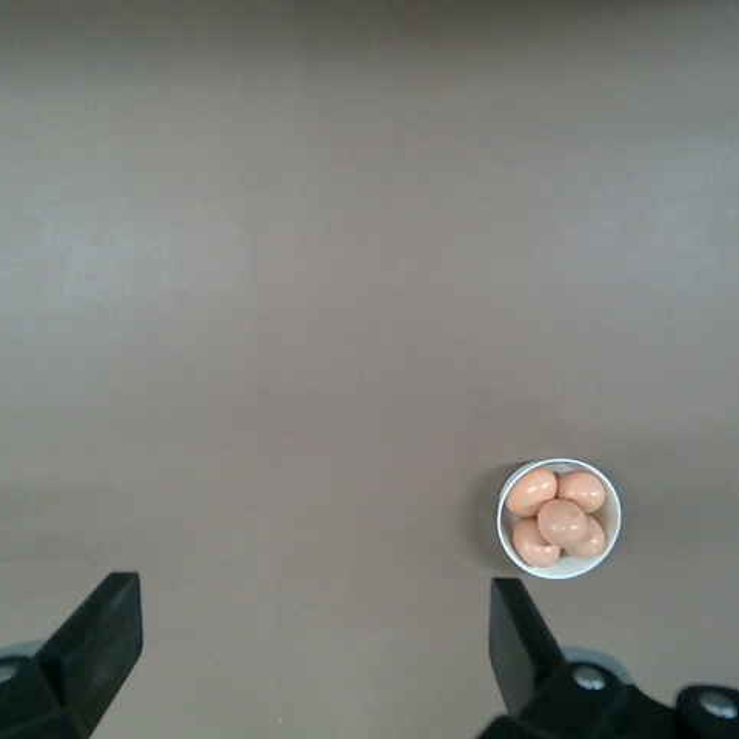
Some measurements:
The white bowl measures 12 cm across.
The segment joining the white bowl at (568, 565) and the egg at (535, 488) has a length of 9 cm.
